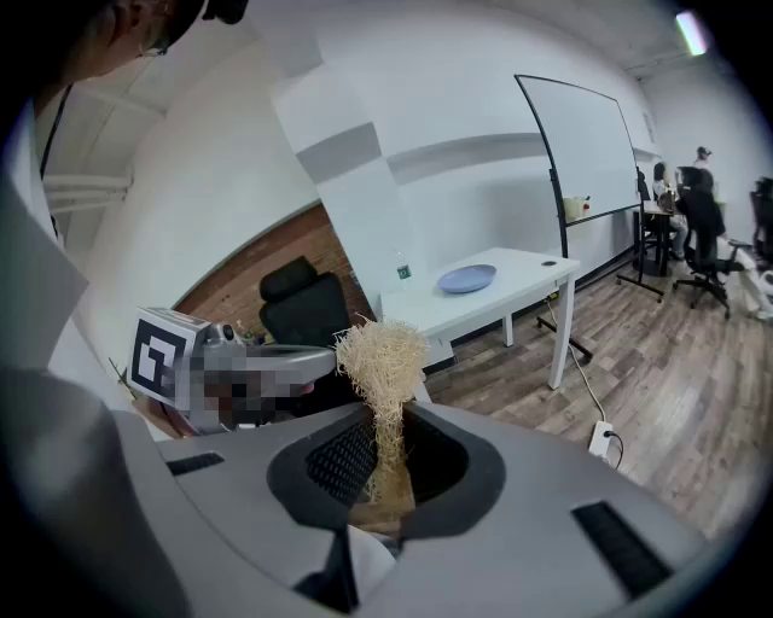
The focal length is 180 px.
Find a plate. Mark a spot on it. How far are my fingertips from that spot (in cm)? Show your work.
Where the fingertips would meet: pixel (378, 395), depth ≈ 10.7 cm
Plate: pixel (468, 279), depth ≈ 77.6 cm
Forward = object depth - fingertip depth = 77.6 - 10.7 = 66.9 cm
Right of the fingertips ≈ 35.9 cm
Down from the fingertips ≈ -18.9 cm
Straight-line distance = √(forward² + right² + down²) = √(66.9² + 35.9² + (-18.9)²) = 78.2 cm
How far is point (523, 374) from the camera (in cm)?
109.5
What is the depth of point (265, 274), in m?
1.174
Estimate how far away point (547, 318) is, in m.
1.406
